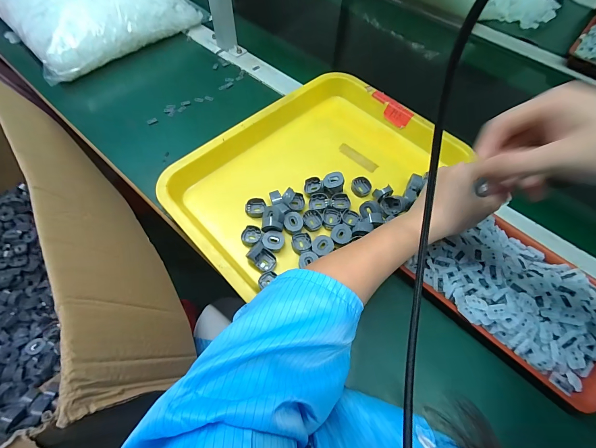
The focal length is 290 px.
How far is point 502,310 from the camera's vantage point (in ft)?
1.017

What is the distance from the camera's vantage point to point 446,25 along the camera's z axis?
2.376 ft

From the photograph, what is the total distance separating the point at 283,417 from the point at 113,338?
0.624 ft

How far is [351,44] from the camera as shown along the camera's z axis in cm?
90.1

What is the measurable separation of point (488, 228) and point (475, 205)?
10.9 cm

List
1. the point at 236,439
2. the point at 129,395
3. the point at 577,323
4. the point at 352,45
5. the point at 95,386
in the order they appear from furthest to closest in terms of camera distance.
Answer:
the point at 352,45, the point at 577,323, the point at 129,395, the point at 95,386, the point at 236,439

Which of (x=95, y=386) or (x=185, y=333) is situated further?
(x=185, y=333)

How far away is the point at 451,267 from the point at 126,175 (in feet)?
1.509

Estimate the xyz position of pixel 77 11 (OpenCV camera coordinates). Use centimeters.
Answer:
(-37.9, -36.4, 48.4)

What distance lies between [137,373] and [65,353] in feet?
0.260

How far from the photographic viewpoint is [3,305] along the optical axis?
0.540 metres

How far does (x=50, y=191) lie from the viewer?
33.2cm

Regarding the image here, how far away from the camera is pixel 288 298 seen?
0.249 meters

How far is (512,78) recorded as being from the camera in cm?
71.2

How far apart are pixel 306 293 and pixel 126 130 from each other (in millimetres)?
413

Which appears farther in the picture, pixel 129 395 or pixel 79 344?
pixel 129 395

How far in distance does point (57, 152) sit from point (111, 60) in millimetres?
233

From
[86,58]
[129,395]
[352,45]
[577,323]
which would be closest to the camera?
[129,395]

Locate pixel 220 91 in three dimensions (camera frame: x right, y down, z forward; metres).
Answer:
(-0.143, -0.243, 0.522)

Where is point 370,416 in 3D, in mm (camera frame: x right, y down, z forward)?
(61, 162, 243)

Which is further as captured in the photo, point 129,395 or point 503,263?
point 503,263

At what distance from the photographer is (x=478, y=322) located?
1.042 feet

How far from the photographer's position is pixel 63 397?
21.0 cm
